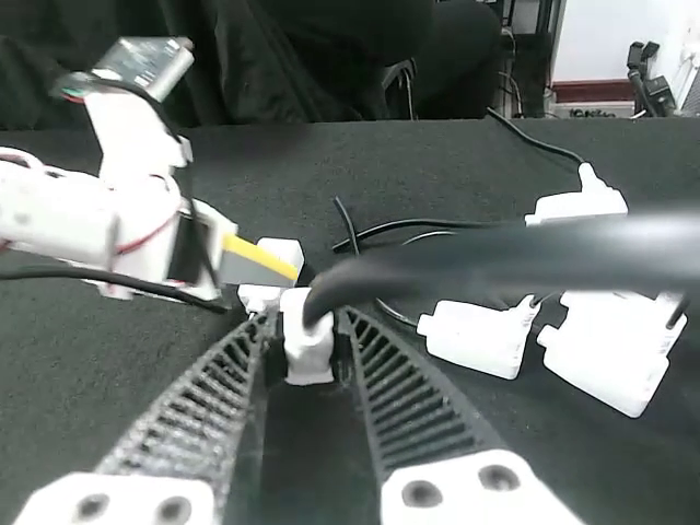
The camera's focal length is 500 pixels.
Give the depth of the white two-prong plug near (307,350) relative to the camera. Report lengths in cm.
11.8 cm.

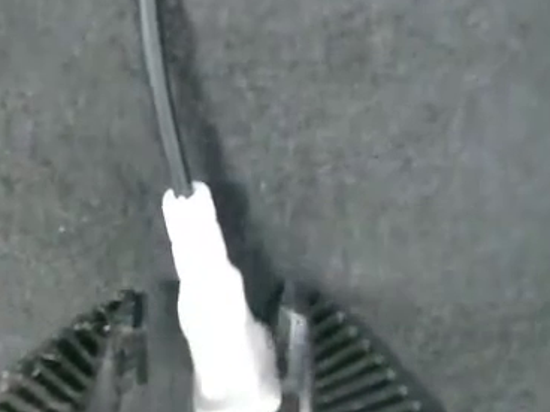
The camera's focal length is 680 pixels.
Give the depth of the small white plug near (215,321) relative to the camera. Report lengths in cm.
11.1 cm.

